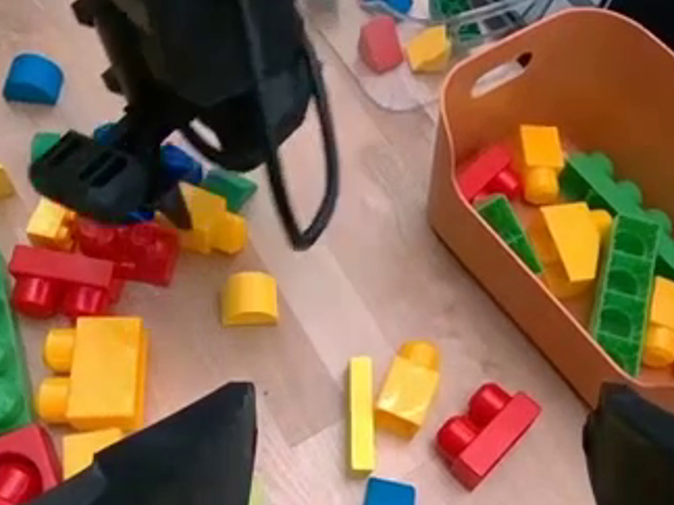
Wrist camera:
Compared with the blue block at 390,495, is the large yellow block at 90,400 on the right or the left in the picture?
left
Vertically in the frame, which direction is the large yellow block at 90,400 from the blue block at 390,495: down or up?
up
